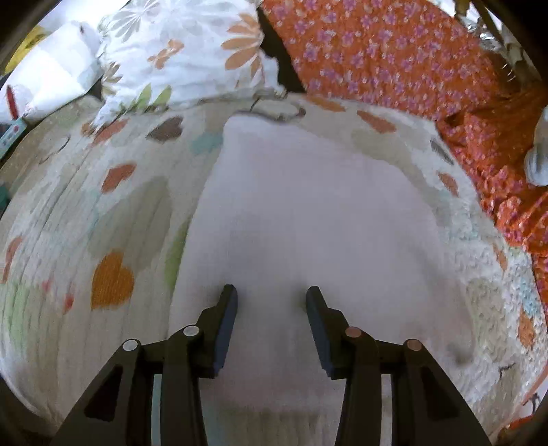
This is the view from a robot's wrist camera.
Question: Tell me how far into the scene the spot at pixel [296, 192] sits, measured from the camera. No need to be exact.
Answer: 0.17 metres.

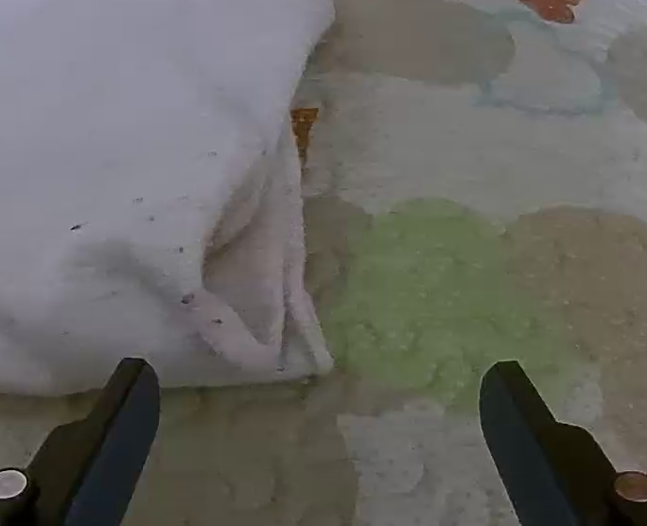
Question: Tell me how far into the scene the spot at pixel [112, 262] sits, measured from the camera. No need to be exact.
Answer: 0.14 metres.

